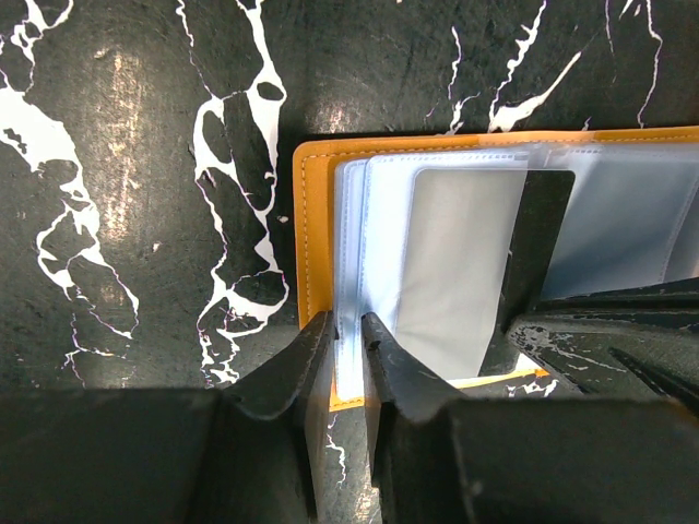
[INFO] range to the point at <323, 406> (millimeters): 107
[INFO] measured depth of the point at <458, 379> (millimeters): 170
[INFO] depth to the point at <566, 109> (millimeters): 141
[INFO] estimated depth of the point at <217, 173> (millimeters): 125
[INFO] the point at <371, 234> depth (from camera) (millimeters): 135
